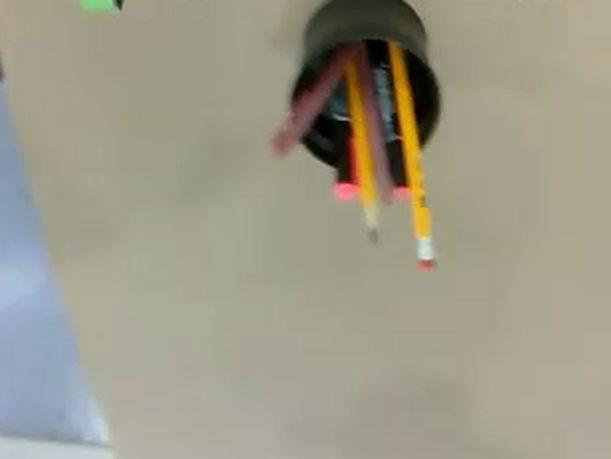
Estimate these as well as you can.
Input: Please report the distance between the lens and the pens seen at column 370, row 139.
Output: around 0.401 m
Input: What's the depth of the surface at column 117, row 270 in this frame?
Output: around 0.581 m
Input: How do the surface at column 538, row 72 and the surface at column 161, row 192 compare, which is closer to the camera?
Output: the surface at column 538, row 72
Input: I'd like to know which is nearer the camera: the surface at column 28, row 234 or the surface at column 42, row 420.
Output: the surface at column 28, row 234
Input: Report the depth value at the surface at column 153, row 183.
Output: around 0.533 m
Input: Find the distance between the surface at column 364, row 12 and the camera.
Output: around 0.409 m
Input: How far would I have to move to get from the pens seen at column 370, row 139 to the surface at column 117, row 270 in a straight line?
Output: around 0.276 m
